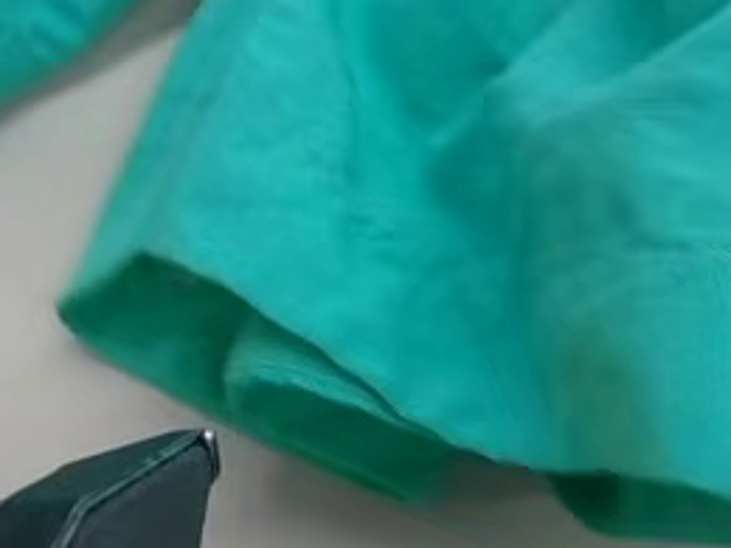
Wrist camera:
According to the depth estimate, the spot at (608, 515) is 14 centimeters from the camera.
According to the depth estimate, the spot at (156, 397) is 19 centimeters from the camera.
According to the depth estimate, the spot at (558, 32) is 17 centimeters from the camera.
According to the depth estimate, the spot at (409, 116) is 18 centimeters from the camera.
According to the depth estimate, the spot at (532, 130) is 15 centimeters from the camera.
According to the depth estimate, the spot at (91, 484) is 8 centimeters from the camera.
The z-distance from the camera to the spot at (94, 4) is 20 centimeters.
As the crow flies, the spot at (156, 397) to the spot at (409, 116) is 6 centimeters.
